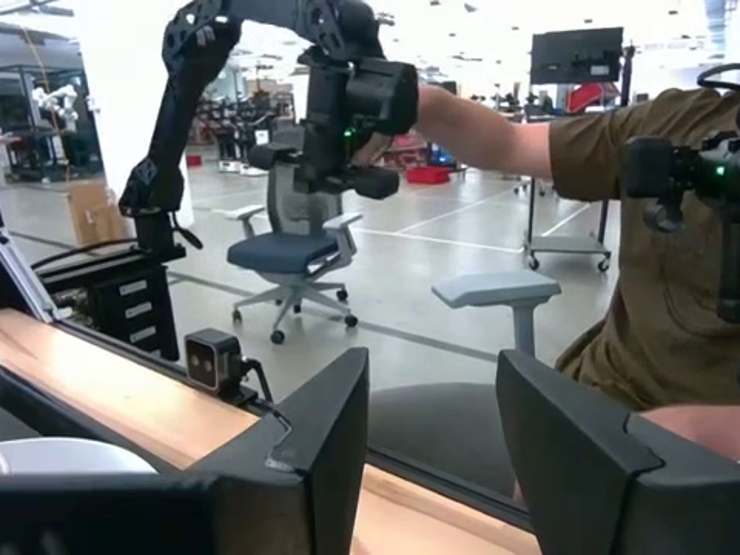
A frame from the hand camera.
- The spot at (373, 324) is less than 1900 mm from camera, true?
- no
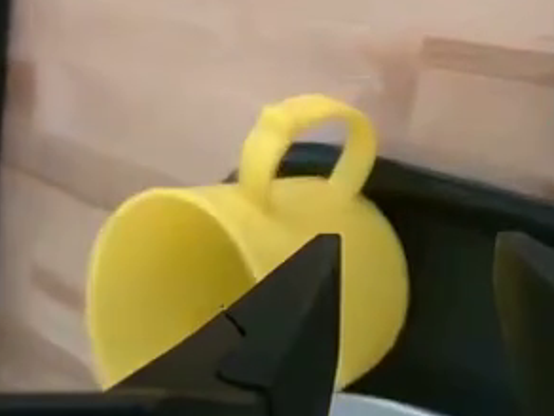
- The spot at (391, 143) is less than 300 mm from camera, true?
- yes
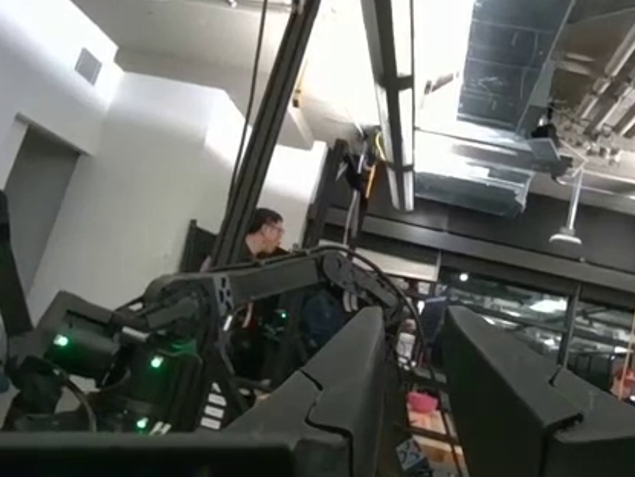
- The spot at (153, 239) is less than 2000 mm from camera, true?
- no
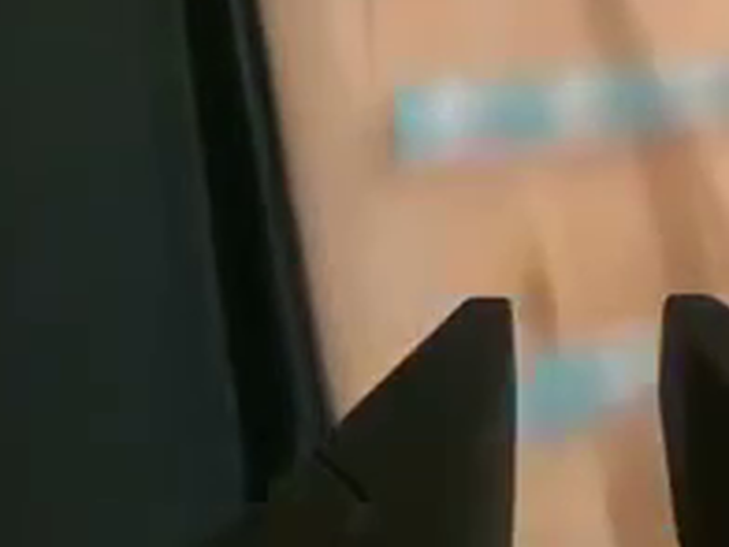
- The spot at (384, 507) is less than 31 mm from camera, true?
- no
